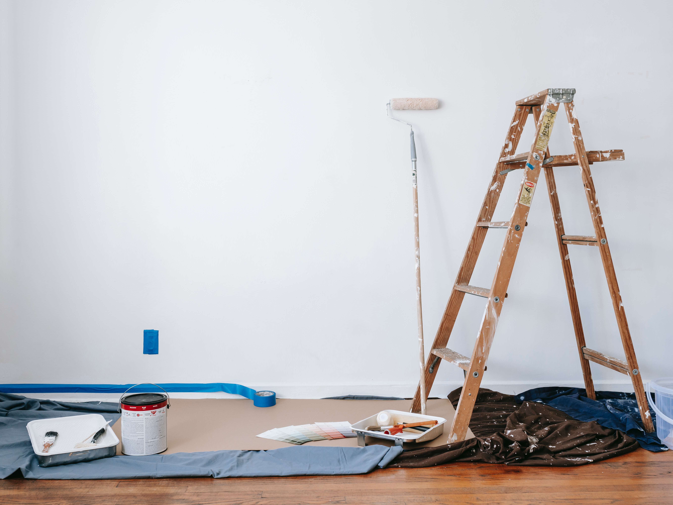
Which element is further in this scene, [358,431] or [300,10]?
[300,10]

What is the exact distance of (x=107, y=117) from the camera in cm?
243

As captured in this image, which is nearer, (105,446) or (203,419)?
(105,446)

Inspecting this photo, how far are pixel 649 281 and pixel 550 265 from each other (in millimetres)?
524

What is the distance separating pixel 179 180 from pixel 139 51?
2.18 feet

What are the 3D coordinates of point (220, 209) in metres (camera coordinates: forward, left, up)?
(2.44, 0.59, 0.22)

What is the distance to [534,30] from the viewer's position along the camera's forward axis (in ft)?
7.79

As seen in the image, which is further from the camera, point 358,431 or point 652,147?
point 652,147

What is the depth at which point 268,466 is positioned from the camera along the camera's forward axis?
5.45 ft

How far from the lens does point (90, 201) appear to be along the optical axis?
2.45 metres

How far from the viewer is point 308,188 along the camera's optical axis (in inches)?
95.4

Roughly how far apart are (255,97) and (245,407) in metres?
1.53

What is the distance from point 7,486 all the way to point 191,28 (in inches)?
81.7

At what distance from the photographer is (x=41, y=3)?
2404 mm

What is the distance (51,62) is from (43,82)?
4.1 inches

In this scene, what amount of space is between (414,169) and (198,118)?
1122mm

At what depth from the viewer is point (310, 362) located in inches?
96.5

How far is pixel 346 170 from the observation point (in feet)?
7.93

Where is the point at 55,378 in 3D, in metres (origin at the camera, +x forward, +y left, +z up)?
(2.48, 1.43, -0.64)

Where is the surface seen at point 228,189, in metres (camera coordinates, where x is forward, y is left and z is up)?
(2.44, 0.55, 0.32)

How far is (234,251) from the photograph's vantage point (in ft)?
8.02
